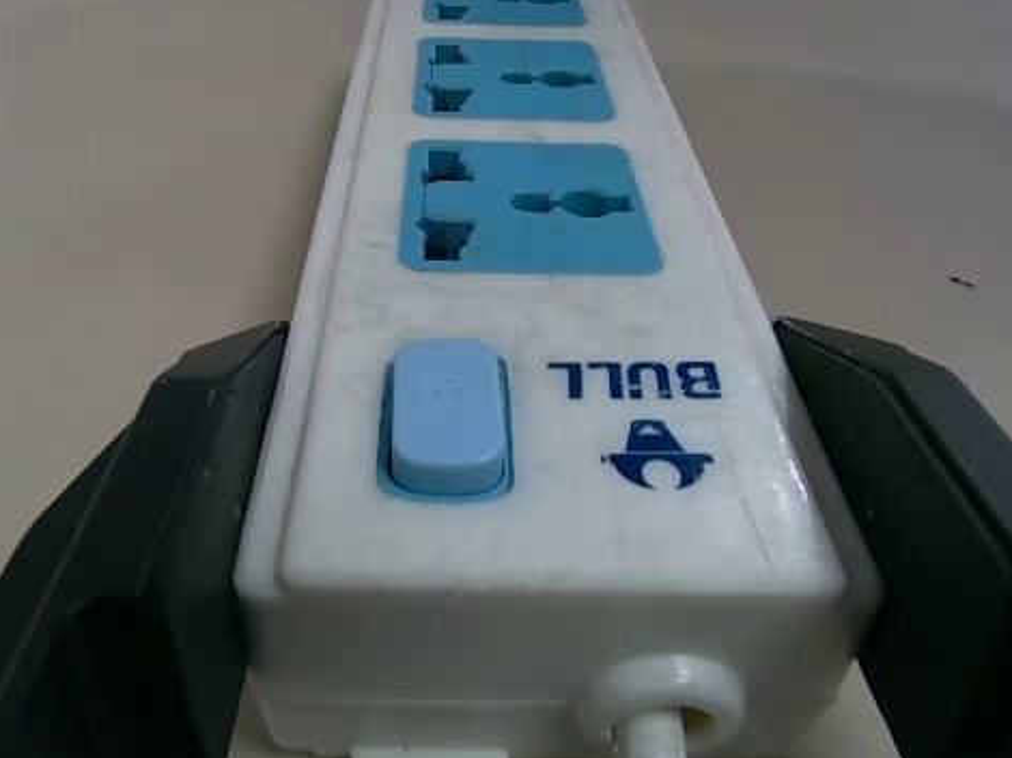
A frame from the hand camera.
Q1. I'd like to know the width of the pale blue switch. Report lengths in cm.
A1. around 1.1 centimeters

Q2. So how far away from us is the small logo in this picture in cm?
A2. around 8.2 centimeters

Q3. Depth estimate for the pale blue switch, please. Report lengths in cm.
A3. around 7.9 centimeters

